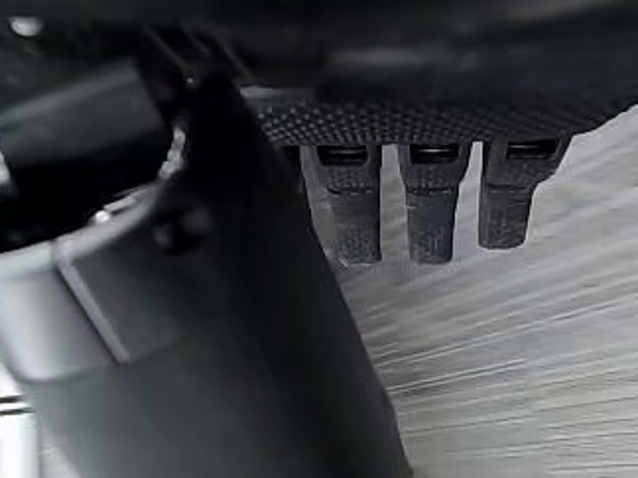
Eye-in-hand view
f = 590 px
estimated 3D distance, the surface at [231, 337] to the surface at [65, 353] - 1.2 cm
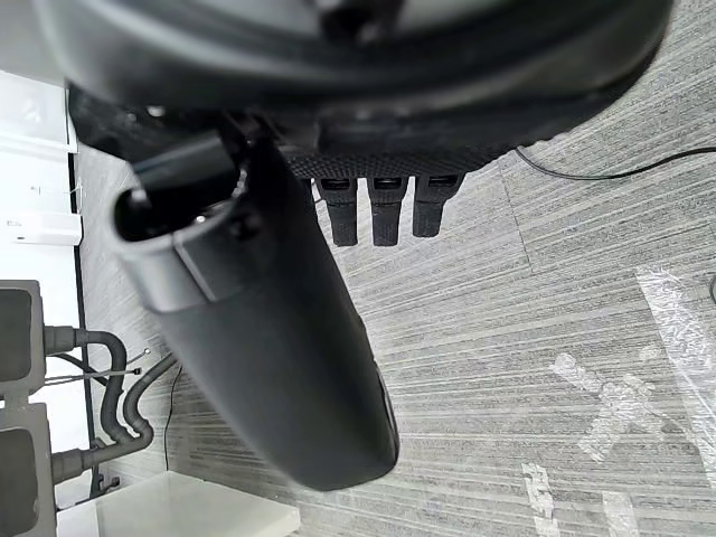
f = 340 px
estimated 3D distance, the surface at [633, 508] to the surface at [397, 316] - 51.0 cm
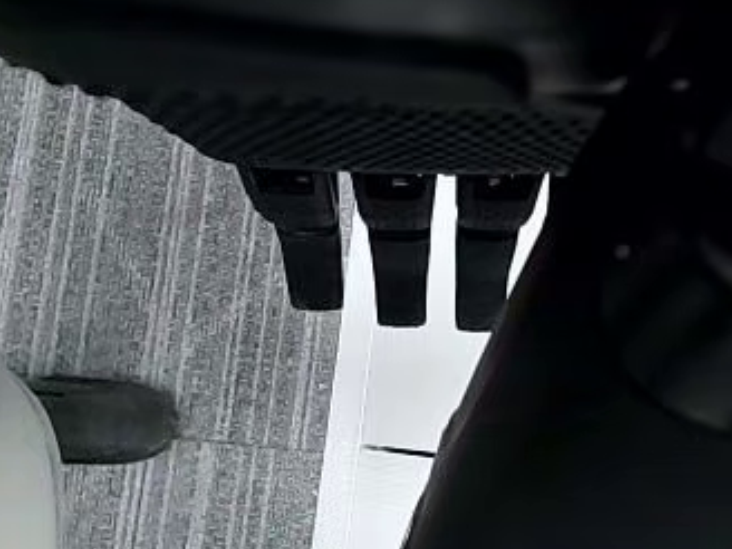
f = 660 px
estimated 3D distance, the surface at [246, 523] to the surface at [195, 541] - 4.5 cm
